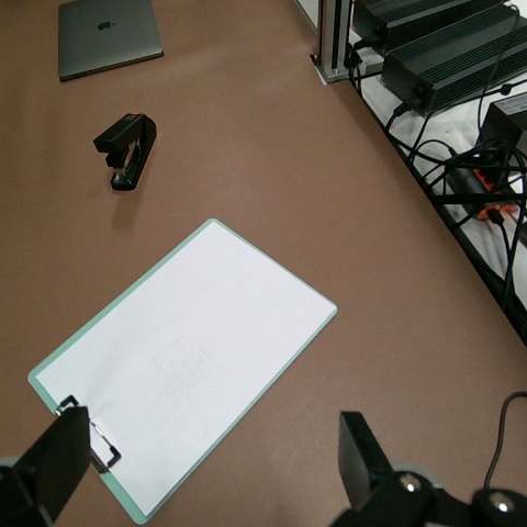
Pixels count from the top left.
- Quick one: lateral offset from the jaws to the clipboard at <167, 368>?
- left 7.6 cm
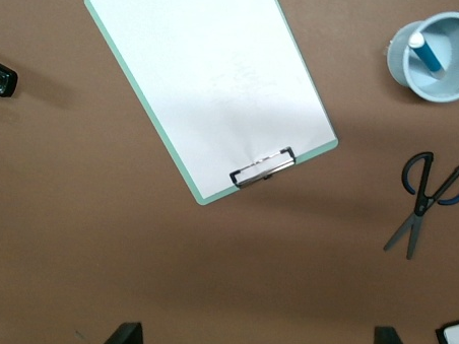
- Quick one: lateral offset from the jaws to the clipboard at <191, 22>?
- left 10.8 cm
